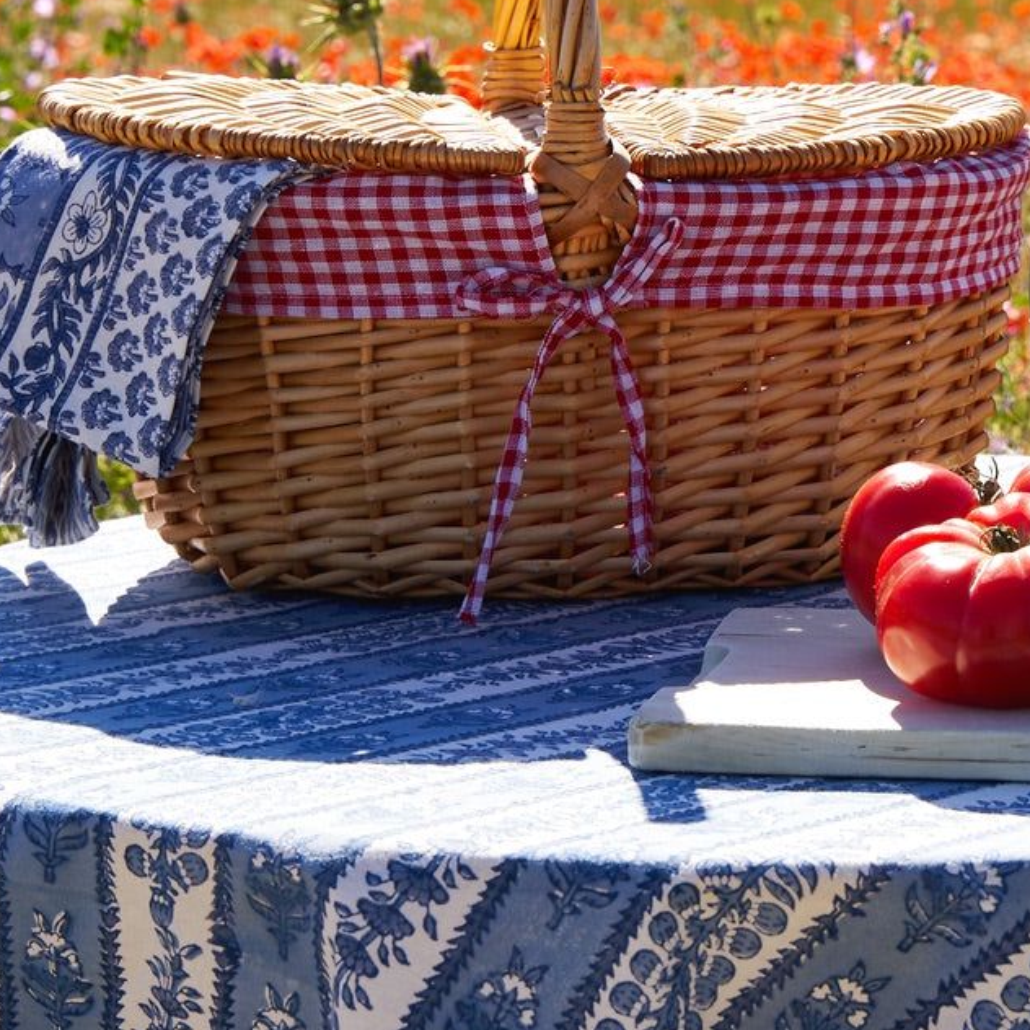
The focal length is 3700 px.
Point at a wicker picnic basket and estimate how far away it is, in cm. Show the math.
Location: (448, 390)
Edges: (214, 334), (996, 287)
Size in pixels = √((996 - 214)² + (334 - 287)²) = 783 px
Real size ≈ 32.5 cm
Depth = focal length × real size / size in pixels = 3700 × 32.5 / 783 = 153.6 cm
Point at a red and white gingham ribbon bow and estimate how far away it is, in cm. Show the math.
Location: (561, 325)
Edges: (471, 623), (670, 219)
Size in pixels = √((670 - 471)² + (623 - 219)²) = 450 px
Real size ≈ 18.1 cm
Depth = focal length × real size / size in pixels = 3700 × 18.1 / 450 = 148.8 cm
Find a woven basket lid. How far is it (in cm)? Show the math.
Location: (510, 134)
Edges: (41, 110), (1019, 134)
Size in pixels = √((1019 - 41)² + (134 - 110)²) = 978 px
Real size ≈ 41.1 cm
Depth = focal length × real size / size in pixels = 3700 × 41.1 / 978 = 155.5 cm
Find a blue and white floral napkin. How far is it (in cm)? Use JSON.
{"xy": [80, 315], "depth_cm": 153.4}
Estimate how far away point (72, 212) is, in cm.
153.9
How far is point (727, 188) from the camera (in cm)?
149.3
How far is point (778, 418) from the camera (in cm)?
153.8
